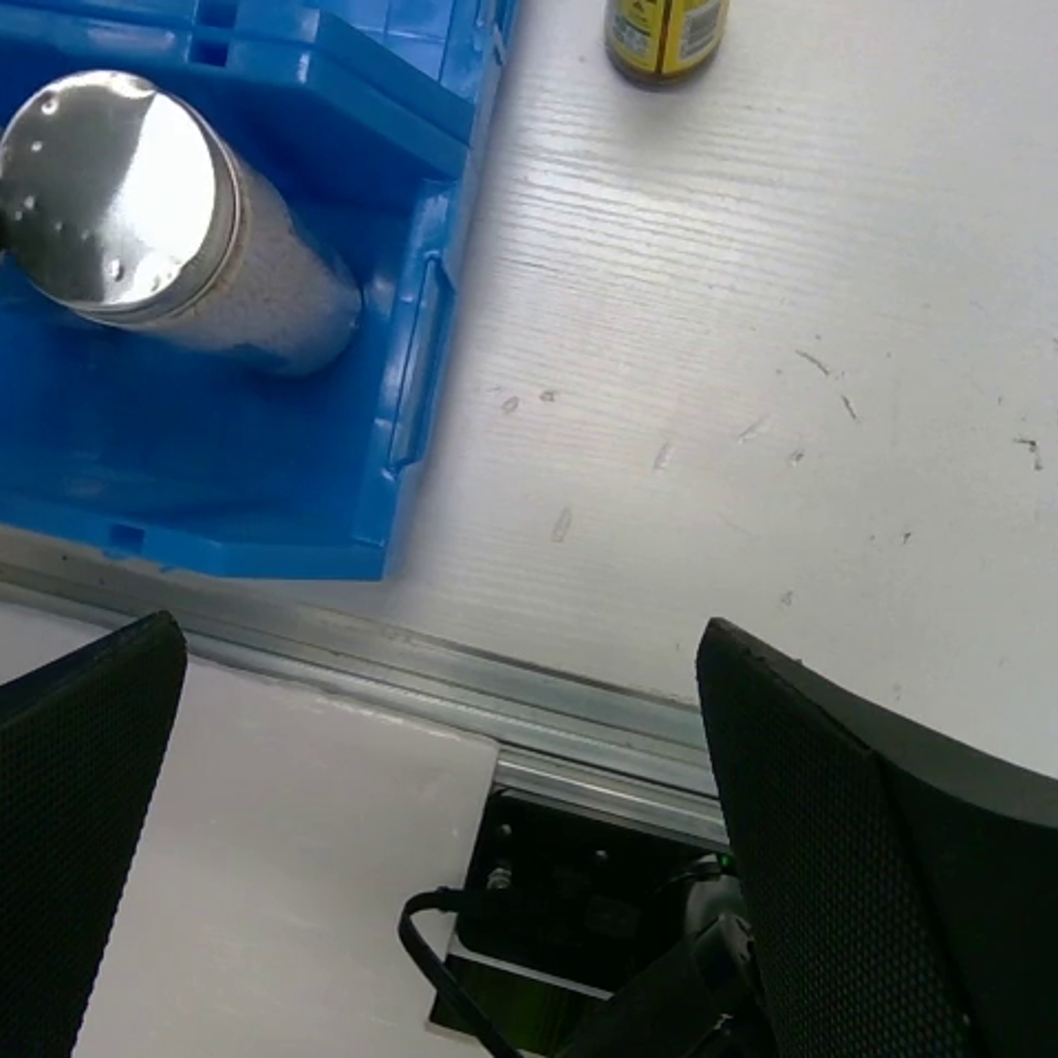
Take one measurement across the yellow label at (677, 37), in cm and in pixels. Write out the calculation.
Real span ≈ 4.0 cm
Opposite edges: (607, 37), (721, 37)
Span in pixels = 721 − 607 = 114 px
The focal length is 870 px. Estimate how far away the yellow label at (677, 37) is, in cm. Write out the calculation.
Depth = focal length × real span / span in pixels = 870 × 4.0 / 114 = 30.5 cm
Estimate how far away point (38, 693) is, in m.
0.105
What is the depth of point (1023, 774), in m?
0.083
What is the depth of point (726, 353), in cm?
33.6
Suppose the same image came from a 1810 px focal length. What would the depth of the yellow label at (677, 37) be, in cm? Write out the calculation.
Depth = focal length × real span / span in pixels = 1810 × 4.0 / 114 = 63.5 cm
